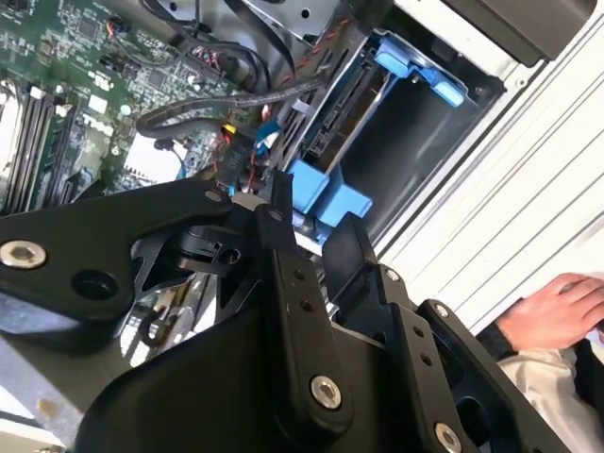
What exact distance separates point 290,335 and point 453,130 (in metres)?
0.170

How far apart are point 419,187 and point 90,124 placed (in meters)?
0.287

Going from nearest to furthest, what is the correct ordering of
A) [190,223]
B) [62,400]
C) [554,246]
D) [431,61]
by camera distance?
[62,400] < [190,223] < [431,61] < [554,246]

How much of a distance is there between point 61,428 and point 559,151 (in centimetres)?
42.7

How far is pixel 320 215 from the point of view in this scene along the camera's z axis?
0.732 feet

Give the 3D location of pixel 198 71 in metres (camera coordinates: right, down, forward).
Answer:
(-0.083, -0.125, 0.302)

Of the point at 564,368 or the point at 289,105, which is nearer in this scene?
the point at 289,105

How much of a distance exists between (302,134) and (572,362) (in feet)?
3.007

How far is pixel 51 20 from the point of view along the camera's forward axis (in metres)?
0.288

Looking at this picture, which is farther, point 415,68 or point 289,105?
point 289,105

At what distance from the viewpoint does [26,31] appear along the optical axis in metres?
0.291

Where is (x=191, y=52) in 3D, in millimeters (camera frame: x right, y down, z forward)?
(-87, -137, 294)

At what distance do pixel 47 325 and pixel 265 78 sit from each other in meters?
0.286

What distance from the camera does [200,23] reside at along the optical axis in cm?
28.6

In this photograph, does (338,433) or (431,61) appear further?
(431,61)

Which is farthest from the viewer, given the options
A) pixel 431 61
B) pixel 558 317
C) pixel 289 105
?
pixel 558 317

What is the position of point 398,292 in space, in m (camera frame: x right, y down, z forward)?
(0.031, 0.021, 0.117)

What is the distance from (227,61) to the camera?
30.4 cm

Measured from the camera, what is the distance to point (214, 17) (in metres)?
0.293

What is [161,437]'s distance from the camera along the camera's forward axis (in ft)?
0.181

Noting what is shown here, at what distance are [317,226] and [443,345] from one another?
126 millimetres

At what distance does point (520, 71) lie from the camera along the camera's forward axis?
0.166m

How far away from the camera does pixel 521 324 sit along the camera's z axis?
0.598 metres
